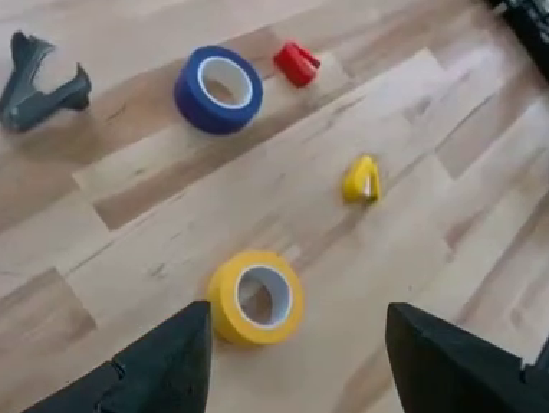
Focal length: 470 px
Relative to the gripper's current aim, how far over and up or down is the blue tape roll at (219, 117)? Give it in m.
left: 0.039 m and up: 0.026 m
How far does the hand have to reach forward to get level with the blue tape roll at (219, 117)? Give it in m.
approximately 0.255 m
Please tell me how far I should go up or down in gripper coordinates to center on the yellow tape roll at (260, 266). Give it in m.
down: 0.068 m
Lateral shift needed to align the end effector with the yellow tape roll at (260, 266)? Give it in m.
left: 0.008 m
